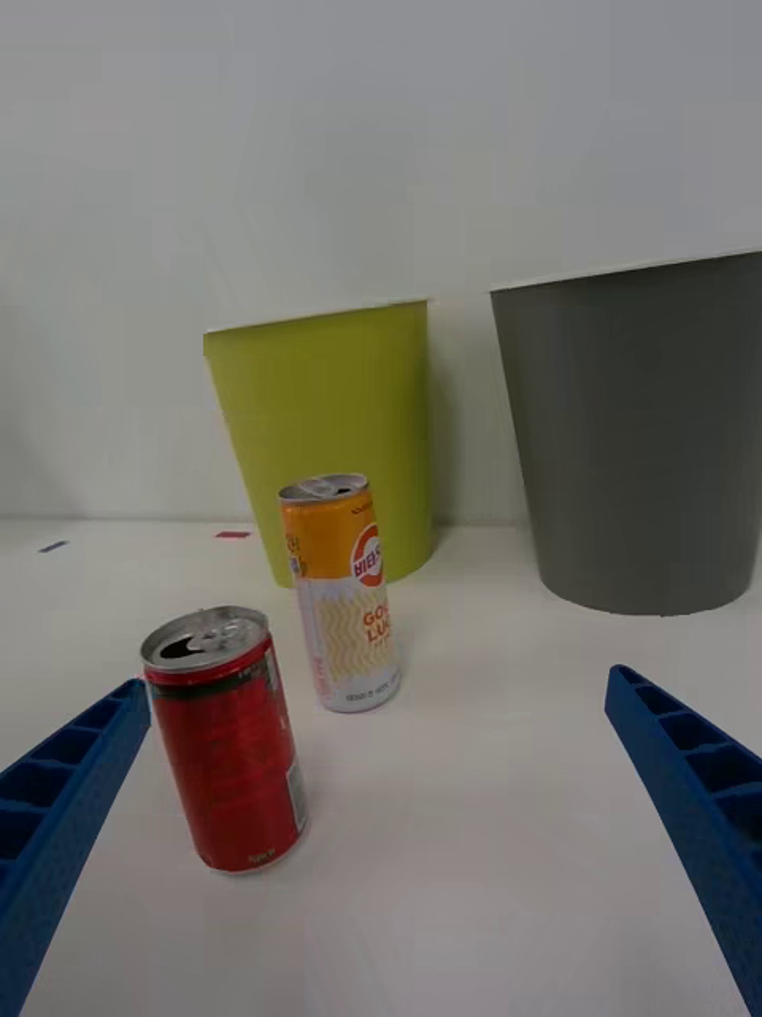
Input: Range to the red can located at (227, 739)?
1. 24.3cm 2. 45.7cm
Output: 1.
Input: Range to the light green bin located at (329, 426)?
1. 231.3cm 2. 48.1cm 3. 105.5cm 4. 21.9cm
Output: 2.
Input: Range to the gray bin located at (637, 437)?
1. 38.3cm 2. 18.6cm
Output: 1.
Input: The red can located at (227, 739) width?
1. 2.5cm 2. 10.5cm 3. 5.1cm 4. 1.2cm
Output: 3.
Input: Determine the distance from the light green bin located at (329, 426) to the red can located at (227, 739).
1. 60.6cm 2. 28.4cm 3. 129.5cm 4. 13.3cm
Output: 2.
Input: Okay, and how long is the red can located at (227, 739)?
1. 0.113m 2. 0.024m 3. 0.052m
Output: 1.
